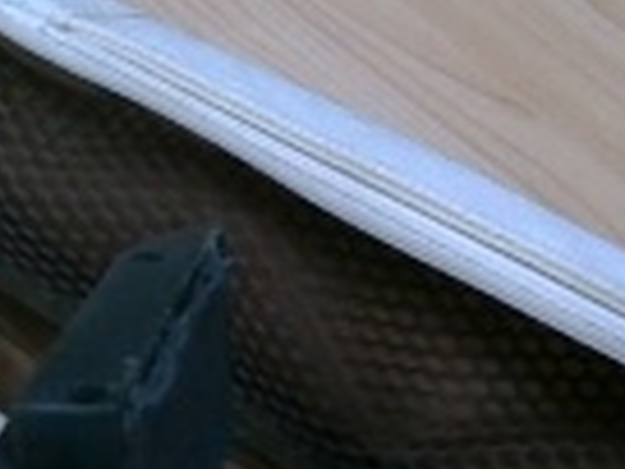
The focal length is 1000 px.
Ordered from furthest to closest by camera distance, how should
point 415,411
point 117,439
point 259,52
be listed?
point 259,52, point 415,411, point 117,439

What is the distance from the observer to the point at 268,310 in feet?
0.545

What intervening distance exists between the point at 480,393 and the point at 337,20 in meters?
0.187

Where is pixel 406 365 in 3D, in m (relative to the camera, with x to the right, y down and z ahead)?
(0.015, 0.021, 0.159)

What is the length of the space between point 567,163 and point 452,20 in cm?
6.6

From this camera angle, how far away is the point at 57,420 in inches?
2.64

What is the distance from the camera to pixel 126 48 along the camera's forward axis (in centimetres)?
15.3

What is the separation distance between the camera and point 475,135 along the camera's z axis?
0.291m

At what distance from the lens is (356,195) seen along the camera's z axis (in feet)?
0.458

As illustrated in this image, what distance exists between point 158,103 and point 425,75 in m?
0.170

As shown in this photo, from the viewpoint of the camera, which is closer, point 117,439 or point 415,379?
point 117,439

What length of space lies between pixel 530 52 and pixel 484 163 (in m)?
0.051

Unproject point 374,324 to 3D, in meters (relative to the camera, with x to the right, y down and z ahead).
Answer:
(0.010, 0.014, 0.161)

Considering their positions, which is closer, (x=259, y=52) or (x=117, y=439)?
(x=117, y=439)

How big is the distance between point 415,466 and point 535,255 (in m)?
0.044

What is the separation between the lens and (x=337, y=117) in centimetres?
15.4

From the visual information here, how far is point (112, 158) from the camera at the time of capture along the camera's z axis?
6.81 inches

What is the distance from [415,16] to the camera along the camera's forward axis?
1.053 ft

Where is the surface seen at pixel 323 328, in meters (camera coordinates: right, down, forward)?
(0.002, 0.015, 0.163)

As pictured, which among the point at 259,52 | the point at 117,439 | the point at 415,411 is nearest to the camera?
the point at 117,439

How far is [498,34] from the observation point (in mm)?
319
